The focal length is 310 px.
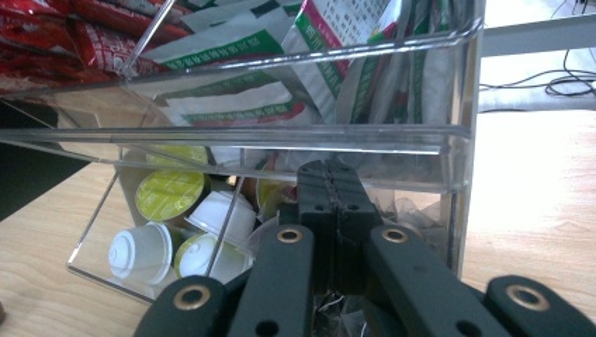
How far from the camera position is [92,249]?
0.778 ft

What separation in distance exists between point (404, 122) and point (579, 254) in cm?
20.5

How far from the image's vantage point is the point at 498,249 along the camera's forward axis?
9.73 inches

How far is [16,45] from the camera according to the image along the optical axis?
5.81 inches

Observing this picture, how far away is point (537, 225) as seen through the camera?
10.09 inches

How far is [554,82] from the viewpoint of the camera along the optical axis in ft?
5.958

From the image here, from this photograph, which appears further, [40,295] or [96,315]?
[40,295]

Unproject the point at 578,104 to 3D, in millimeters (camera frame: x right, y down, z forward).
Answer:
(1496, -339, 1617)

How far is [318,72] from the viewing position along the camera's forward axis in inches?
4.57

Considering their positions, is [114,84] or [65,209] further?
[65,209]

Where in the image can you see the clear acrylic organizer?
(281, 136)

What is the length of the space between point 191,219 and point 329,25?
15.8 cm

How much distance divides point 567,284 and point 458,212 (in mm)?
163

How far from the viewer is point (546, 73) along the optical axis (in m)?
1.899

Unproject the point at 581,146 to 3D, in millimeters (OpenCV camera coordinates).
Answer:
(300, -23, 321)

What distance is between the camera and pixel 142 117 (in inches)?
5.81

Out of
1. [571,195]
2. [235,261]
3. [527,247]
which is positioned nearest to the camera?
[235,261]

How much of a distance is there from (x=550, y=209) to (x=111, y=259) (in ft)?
1.206
